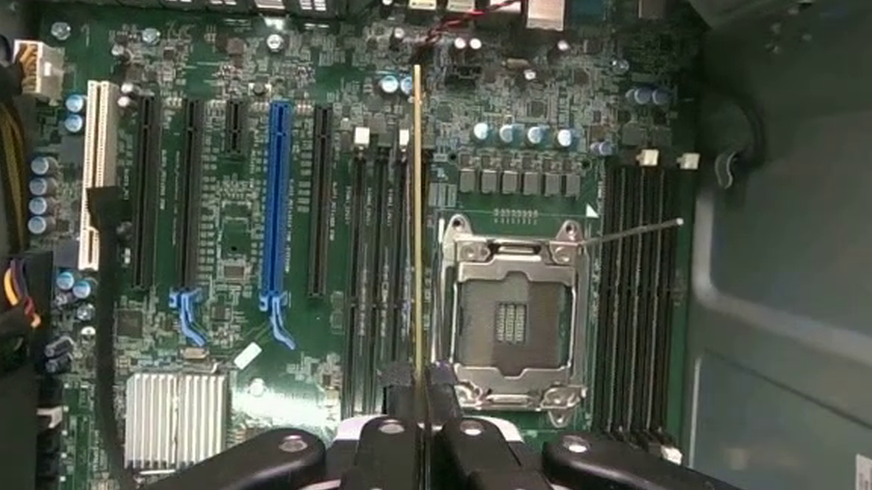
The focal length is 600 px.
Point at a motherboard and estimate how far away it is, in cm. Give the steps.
Location: (252, 138)
Edge pixels: (55, 261), (687, 238)
Size in pixels = sqrt((687 - 55)**2 + (261 - 238)**2) = 632 px
Actual size ~ 30.9 cm
Depth = focal length * actual size / size in pixels = 600 * 30.9 / 632 = 29.3 cm
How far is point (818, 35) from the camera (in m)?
0.224
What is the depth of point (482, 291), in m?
0.291
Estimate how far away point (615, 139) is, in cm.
29.8
